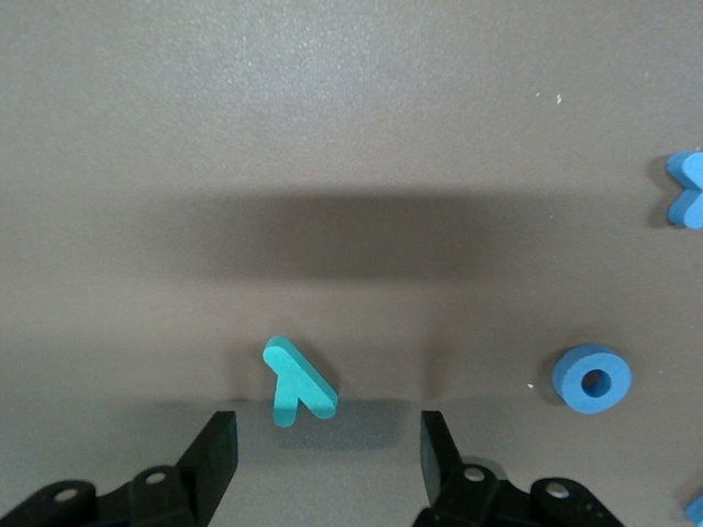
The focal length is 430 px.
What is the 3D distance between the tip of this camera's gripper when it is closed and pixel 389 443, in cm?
2.4

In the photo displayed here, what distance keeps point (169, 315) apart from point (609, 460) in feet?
0.584

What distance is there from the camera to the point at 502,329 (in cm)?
15.1

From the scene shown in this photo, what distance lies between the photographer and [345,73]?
12.7 cm

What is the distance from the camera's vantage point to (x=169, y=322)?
0.489 ft

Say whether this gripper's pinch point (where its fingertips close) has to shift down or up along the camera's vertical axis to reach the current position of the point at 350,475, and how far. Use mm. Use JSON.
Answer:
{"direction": "down", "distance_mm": 21}

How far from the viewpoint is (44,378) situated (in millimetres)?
155

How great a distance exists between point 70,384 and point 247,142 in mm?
112

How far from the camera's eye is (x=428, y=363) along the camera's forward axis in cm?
15.5

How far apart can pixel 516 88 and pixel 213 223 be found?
104mm

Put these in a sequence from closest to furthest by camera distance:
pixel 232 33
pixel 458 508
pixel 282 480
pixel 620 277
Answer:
pixel 458 508 → pixel 232 33 → pixel 620 277 → pixel 282 480

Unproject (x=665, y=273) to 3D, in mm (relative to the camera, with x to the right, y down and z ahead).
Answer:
(108, 2, 146)

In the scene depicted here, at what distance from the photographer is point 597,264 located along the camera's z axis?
145 millimetres

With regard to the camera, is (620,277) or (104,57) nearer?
(104,57)

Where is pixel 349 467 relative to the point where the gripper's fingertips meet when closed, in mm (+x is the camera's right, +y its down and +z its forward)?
(8, 16, 3)

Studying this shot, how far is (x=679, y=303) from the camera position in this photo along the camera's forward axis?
149 millimetres

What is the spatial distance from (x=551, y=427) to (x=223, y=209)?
14.6 centimetres

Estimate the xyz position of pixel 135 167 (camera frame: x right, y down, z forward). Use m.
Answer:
(-0.069, -0.032, 0.134)

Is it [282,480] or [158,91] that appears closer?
[158,91]

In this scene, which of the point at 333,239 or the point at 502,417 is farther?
the point at 502,417

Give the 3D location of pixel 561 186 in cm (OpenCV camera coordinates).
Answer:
(6.7, -2.7, 13.7)

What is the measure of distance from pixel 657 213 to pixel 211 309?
0.505 feet

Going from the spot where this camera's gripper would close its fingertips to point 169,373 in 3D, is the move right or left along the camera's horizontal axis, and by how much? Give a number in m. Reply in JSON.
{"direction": "left", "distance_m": 0.057}

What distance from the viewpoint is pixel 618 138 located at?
0.436 feet

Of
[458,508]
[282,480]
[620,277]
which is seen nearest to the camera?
[458,508]

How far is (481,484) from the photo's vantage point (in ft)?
0.350

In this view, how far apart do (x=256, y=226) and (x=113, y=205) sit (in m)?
0.046
